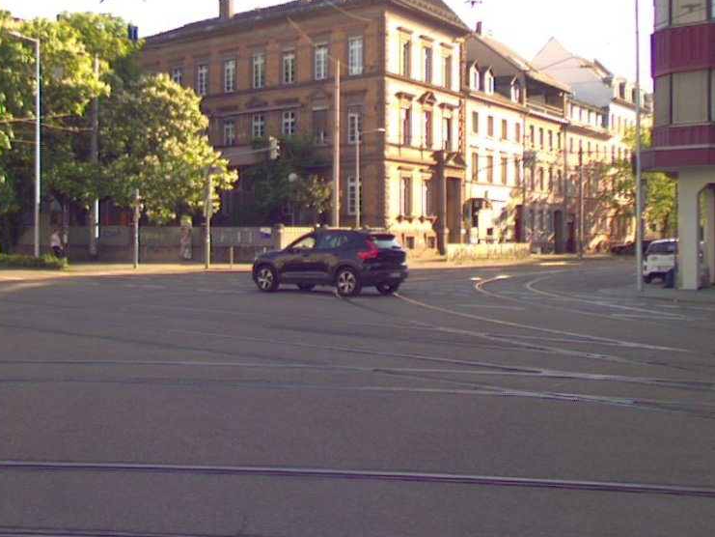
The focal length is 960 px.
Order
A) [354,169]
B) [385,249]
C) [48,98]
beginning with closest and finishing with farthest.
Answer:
[385,249]
[48,98]
[354,169]

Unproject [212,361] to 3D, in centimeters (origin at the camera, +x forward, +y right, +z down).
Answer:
(1058, -162, 99)

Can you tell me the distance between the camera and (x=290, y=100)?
6216 centimetres

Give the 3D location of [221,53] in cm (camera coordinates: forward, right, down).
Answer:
(6577, -951, -1453)

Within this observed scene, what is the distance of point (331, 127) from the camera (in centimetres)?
6015

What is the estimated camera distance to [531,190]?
79.2 meters

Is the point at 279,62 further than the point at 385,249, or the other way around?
the point at 279,62

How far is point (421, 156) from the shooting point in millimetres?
61986

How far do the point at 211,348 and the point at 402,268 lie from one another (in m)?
11.3

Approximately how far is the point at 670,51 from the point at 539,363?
1923 cm

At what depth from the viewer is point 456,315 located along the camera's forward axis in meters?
17.5

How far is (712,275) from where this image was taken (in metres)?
31.1

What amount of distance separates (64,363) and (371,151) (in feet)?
160

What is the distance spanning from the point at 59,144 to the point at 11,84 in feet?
45.4

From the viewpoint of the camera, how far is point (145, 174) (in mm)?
46267

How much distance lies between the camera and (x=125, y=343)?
12541 millimetres

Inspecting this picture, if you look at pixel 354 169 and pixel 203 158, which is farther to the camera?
pixel 354 169

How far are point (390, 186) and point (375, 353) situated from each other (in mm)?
47221

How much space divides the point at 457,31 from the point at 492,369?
5889cm

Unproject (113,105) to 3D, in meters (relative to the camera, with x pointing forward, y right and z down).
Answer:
(57.24, -14.98, -9.64)

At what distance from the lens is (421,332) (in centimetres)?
1438

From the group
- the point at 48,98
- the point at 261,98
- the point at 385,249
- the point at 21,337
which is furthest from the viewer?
the point at 261,98

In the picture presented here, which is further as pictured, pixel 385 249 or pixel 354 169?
pixel 354 169
